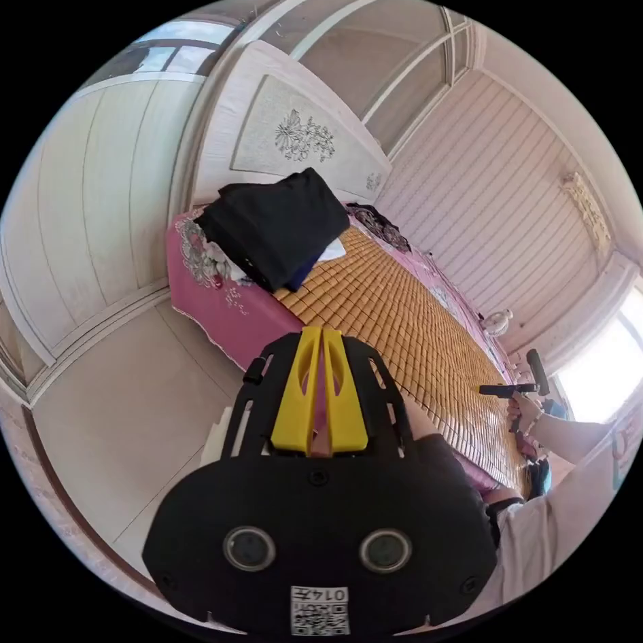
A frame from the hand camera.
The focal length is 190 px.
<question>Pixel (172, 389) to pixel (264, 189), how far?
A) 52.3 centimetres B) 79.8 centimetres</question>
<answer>B</answer>
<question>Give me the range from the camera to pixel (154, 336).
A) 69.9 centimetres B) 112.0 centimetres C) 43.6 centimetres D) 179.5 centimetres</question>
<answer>A</answer>
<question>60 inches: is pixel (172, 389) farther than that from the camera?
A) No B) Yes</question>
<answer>A</answer>
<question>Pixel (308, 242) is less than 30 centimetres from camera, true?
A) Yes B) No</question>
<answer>B</answer>
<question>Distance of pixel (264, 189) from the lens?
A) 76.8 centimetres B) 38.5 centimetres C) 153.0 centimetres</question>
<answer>B</answer>
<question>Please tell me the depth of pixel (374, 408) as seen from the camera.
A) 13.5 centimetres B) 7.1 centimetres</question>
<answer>B</answer>
